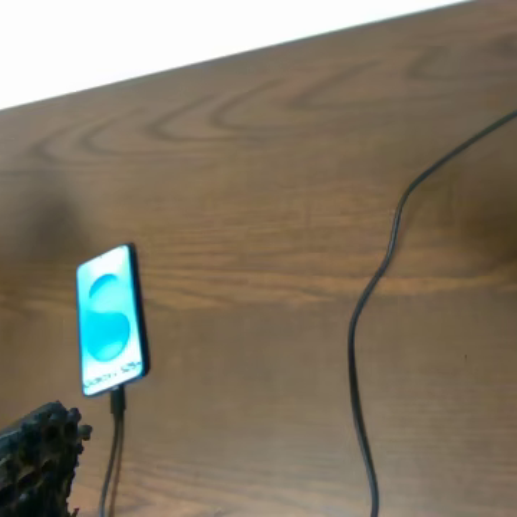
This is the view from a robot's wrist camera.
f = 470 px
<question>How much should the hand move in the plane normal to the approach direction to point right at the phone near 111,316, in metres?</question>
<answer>left: 0.190, then down: 0.189</answer>
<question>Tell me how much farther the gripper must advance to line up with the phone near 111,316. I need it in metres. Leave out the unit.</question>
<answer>0.345</answer>
